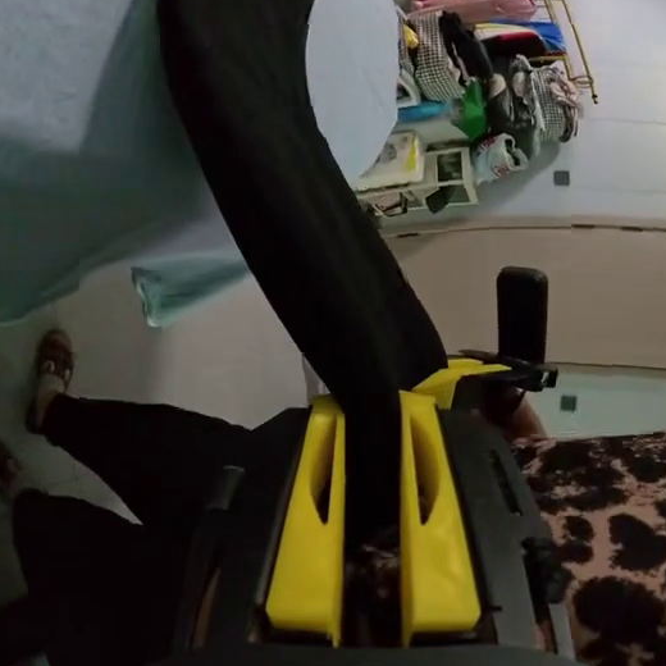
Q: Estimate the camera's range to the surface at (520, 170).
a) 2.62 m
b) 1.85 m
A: b
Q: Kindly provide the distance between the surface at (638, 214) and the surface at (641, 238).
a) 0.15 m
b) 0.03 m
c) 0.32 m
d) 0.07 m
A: a
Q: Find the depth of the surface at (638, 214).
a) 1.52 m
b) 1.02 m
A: a
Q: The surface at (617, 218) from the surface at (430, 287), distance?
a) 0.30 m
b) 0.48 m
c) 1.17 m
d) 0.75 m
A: c
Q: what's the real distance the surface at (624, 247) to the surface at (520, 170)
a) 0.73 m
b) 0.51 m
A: a
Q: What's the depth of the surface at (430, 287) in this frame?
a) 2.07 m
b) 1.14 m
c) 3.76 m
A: a
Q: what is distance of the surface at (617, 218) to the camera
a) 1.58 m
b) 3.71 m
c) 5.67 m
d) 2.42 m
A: a
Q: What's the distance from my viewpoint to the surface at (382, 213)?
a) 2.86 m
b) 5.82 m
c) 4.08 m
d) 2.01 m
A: d
